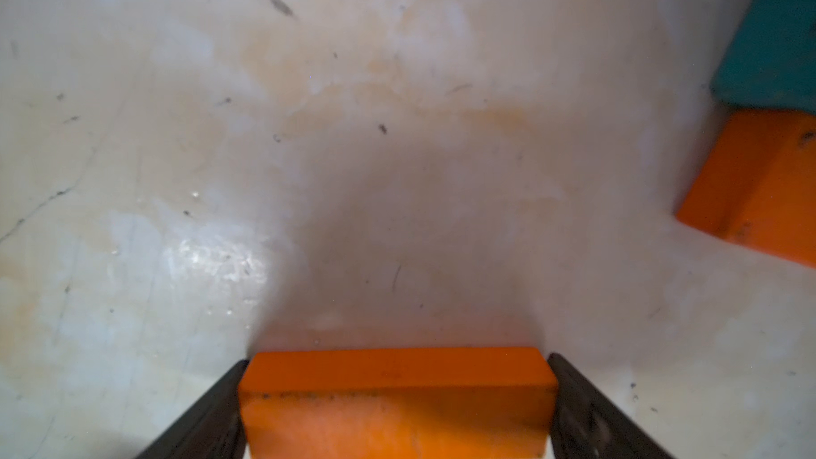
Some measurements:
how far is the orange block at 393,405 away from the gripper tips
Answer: 0.013 meters.
